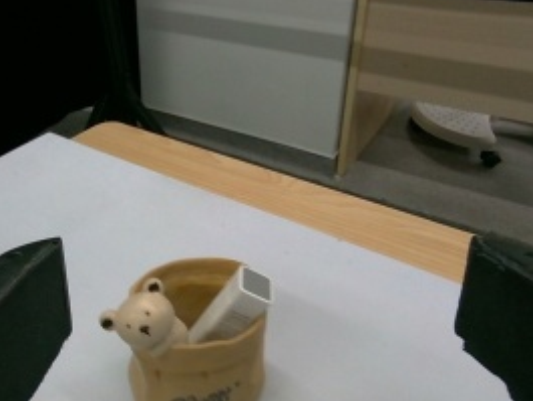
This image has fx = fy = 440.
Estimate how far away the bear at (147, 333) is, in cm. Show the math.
Real size ≈ 3.2 cm
Edges: (129, 299), (160, 356)
Apparent size = sqrt((160 - 129)^2 + (356 - 299)^2) = 65 px
Distance = focal length * real size / apparent size = 440 * 3.2 / 65 = 21.7 cm
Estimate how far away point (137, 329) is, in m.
0.198
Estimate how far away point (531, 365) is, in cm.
7.3
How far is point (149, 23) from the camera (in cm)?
161.5
